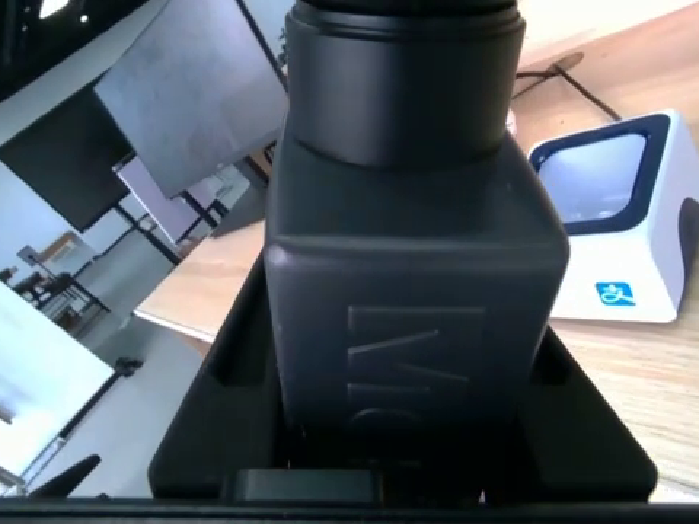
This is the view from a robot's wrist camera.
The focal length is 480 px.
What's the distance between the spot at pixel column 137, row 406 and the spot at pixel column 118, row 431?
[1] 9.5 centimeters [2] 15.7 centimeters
[2]
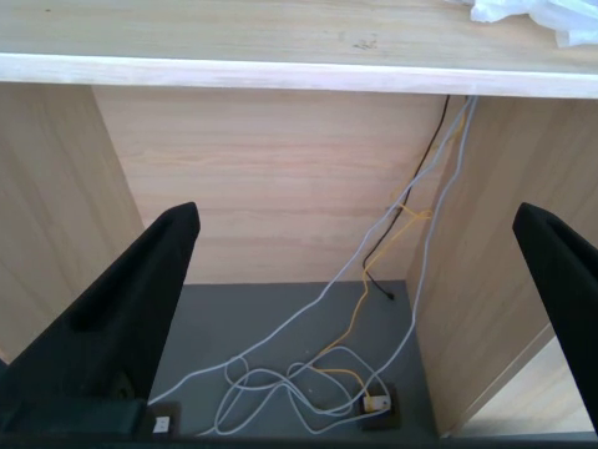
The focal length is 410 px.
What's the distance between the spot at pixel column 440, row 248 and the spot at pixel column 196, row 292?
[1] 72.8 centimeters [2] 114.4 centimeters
[1]
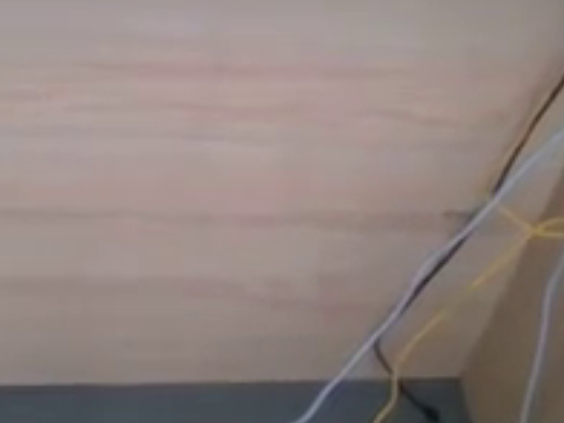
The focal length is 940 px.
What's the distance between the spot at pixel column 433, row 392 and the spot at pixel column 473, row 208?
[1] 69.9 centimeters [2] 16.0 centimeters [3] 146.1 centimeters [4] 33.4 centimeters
[4]
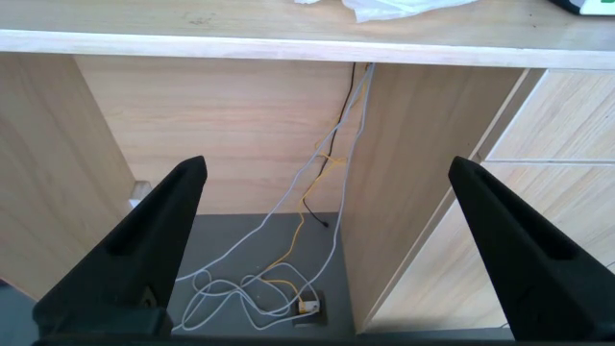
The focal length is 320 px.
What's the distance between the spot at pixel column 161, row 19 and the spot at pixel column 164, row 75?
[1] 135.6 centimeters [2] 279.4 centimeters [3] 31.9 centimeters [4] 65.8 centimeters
[4]
